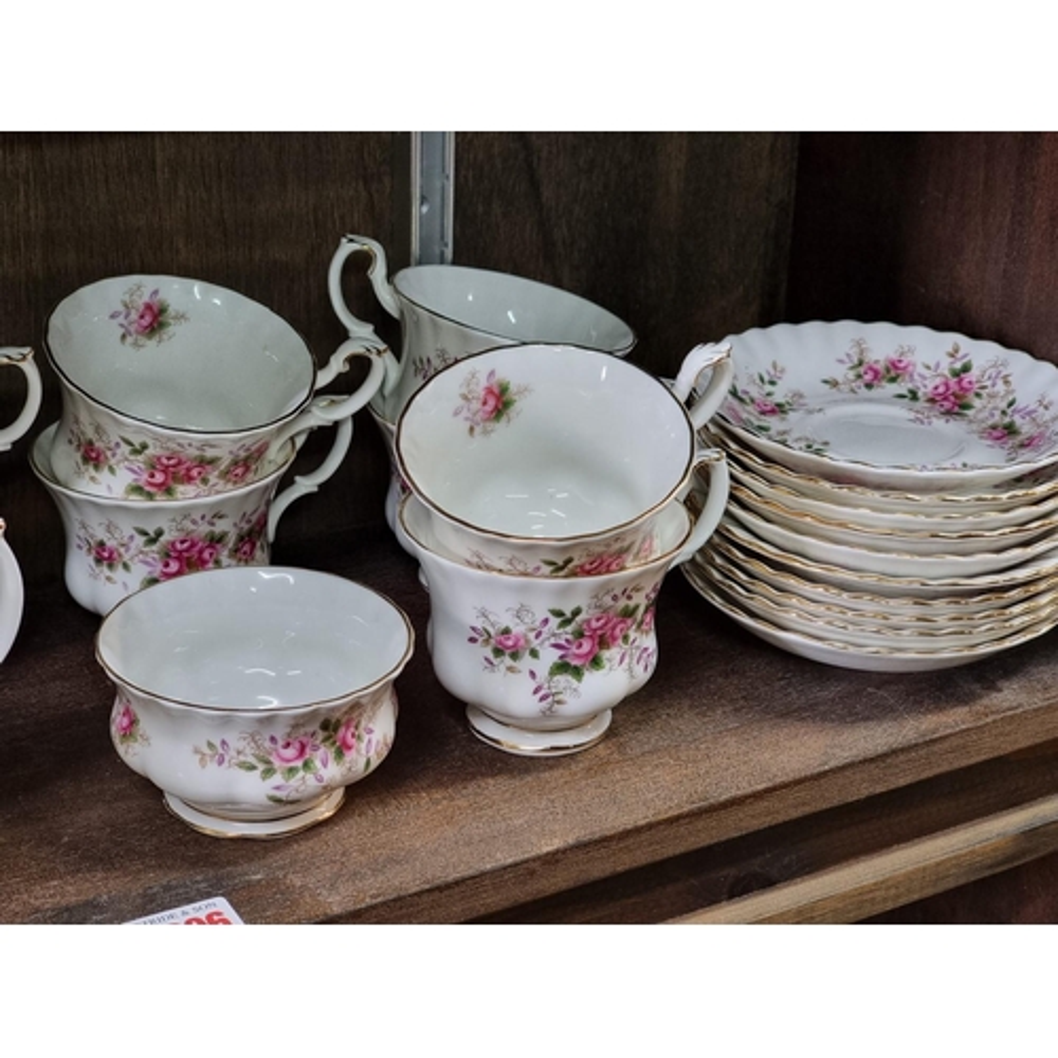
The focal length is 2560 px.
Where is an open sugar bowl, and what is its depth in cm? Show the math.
Pixel: (252, 695)
Edge pixels: (113, 707), (396, 678)
Size in the image = √((396 − 113)² + (707 − 678)²) = 284 px
True size ≈ 8.5 cm
Distance = focal length × true size / size in the image = 2560 × 8.5 / 284 = 76.6 cm
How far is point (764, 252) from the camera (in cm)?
95.3
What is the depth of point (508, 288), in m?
0.884
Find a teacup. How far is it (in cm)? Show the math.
Pixel: (183, 386)
Edge pixels: (64, 390), (377, 386)
Size in the image = √((377 − 64)² + (390 − 386)²) = 313 px
True size ≈ 10.2 cm
Distance = focal length × true size / size in the image = 2560 × 10.2 / 313 = 83.4 cm
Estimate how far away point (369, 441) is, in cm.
90.7
